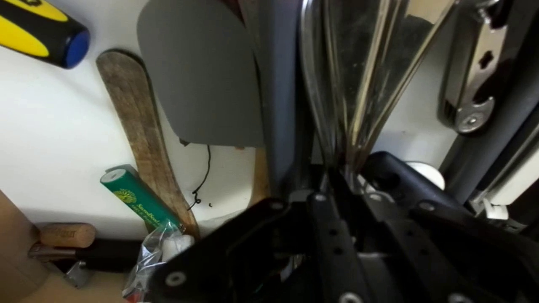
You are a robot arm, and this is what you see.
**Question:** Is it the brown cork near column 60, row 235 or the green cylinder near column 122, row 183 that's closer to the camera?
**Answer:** the green cylinder

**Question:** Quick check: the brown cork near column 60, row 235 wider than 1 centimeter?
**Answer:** yep

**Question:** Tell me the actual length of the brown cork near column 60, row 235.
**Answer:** ~5.2 centimeters

